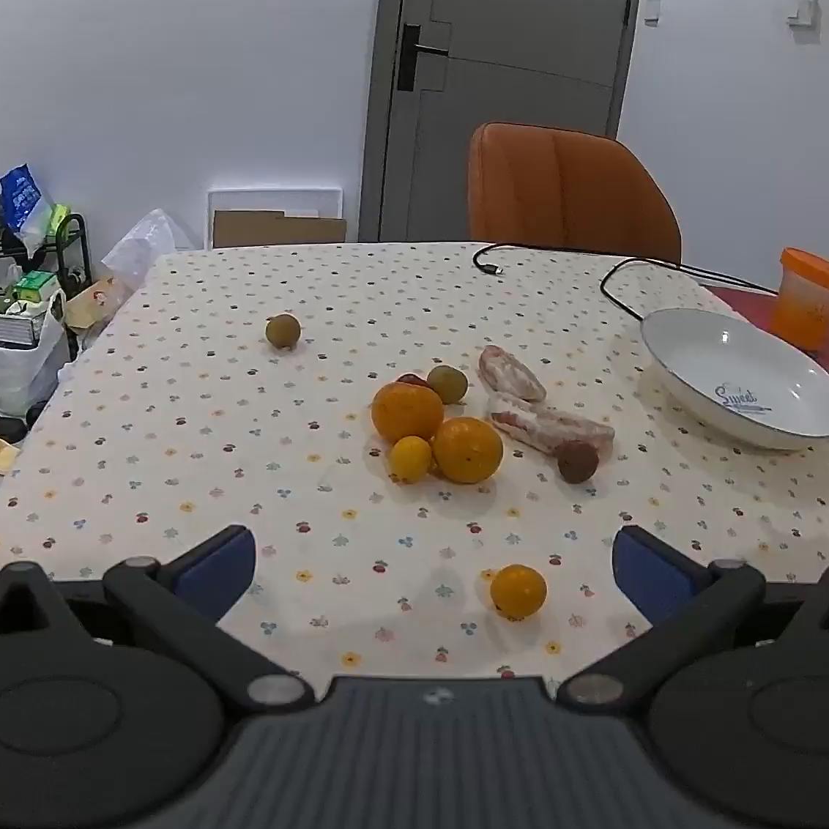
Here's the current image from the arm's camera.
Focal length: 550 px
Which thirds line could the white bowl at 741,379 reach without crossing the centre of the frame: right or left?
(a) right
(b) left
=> a
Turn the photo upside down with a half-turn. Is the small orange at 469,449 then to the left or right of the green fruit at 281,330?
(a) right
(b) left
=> b
